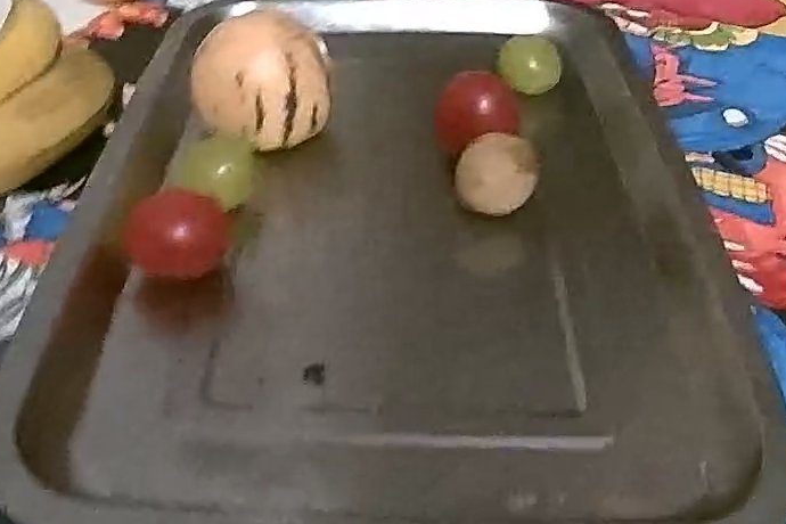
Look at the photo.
**Straight-line distance, the dark metal tray at (389, 368) to the green grape at (217, 168)? Report lengths in centimeters. Return JSON.**
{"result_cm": 9.3}

**Estimate depth: the green grape. Report lengths in centimeters. Return JSON.**
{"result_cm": 27.6}

**Looking at the striped pale melon-like fruit at (262, 78), how wide is it? Report lengths in centimeters. Return JSON.**
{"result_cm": 5.0}

**How far away from the viewer does the striped pale melon-like fruit at (262, 78) sit? Report lengths in centimeters. Return JSON.**
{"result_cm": 28.7}

**what depth is the small tan fruit at (496, 172) at
Report lengths in centimeters. Return JSON.**
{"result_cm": 26.3}

